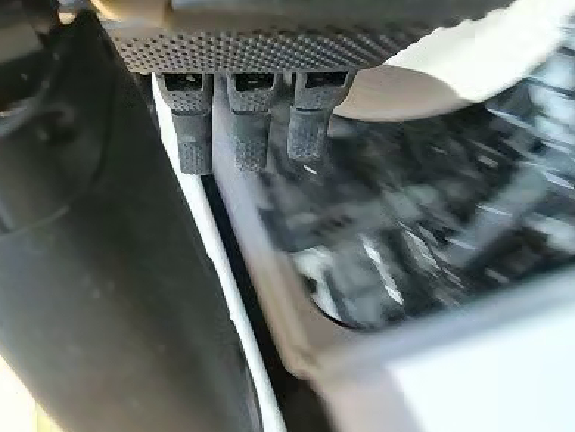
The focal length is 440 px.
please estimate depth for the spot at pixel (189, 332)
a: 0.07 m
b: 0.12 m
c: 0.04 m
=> a
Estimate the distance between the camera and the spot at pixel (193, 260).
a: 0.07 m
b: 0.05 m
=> a
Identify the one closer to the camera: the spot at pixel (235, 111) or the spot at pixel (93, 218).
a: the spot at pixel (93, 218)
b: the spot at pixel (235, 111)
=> a
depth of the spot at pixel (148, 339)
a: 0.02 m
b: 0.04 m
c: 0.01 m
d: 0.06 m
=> d
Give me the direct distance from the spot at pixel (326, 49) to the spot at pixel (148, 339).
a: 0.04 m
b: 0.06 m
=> b
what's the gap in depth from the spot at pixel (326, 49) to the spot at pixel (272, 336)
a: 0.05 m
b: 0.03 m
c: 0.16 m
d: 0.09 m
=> c
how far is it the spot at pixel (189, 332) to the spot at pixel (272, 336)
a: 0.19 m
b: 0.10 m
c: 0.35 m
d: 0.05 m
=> a
